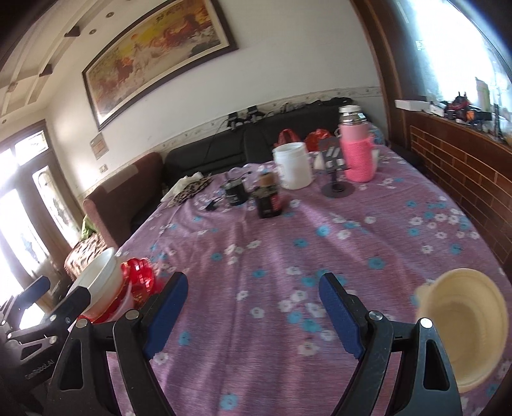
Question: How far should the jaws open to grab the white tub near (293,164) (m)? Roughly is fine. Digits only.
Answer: 0.09

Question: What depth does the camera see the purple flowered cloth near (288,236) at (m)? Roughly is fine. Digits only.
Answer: 0.36

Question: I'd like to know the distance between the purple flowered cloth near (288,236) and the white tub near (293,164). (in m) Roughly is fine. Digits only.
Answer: 0.20

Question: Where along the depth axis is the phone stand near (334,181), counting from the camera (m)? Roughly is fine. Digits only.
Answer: 0.45

